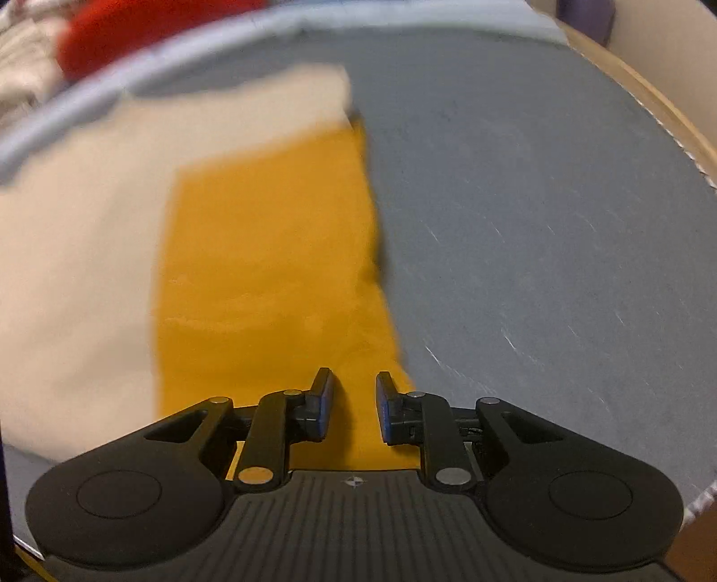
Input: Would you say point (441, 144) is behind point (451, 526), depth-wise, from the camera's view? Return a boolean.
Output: true
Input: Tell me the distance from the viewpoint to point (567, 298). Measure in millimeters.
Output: 220 millimeters
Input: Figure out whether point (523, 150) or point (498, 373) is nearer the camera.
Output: point (498, 373)
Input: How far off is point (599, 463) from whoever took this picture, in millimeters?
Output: 51 millimeters
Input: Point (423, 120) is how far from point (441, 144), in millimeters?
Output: 46 millimeters
